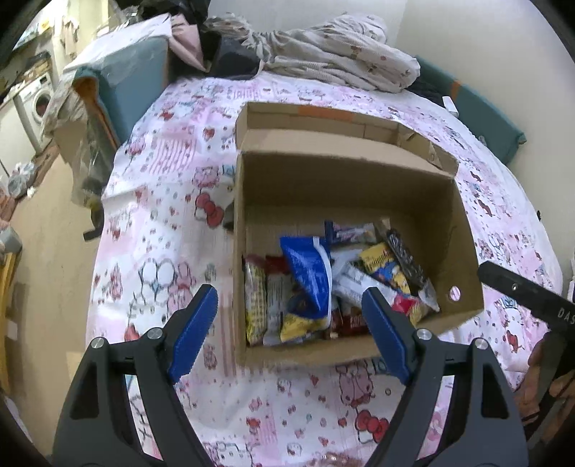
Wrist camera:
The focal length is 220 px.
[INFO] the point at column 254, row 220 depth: 0.28 m
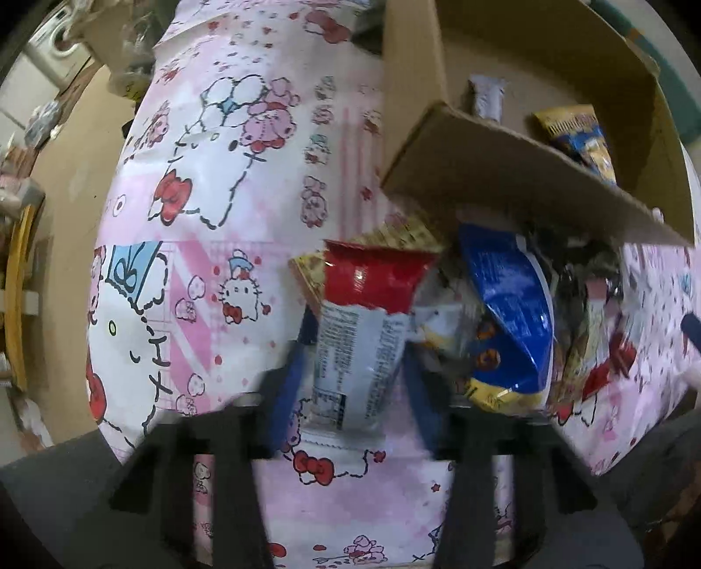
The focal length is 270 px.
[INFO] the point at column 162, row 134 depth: 0.15 m
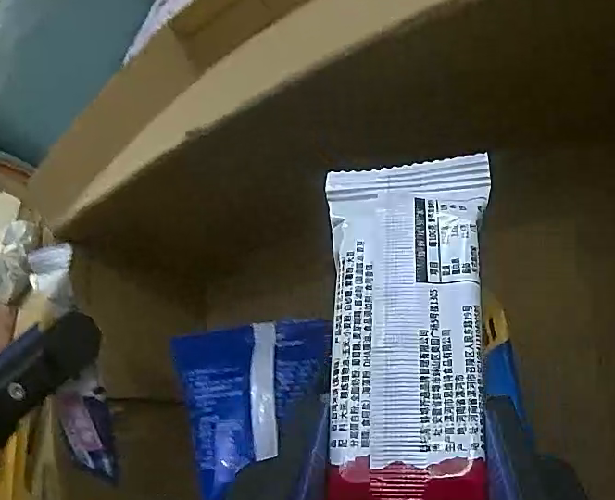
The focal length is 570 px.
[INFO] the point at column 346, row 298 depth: 0.13 m
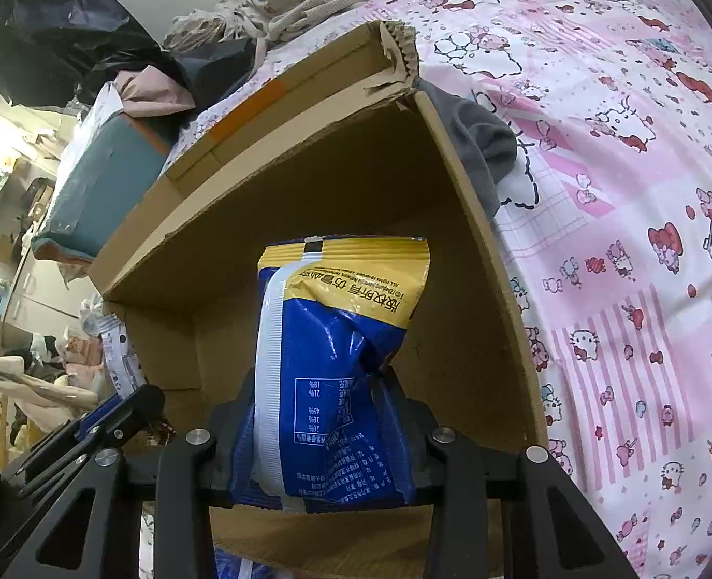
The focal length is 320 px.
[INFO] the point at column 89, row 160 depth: 0.45 m
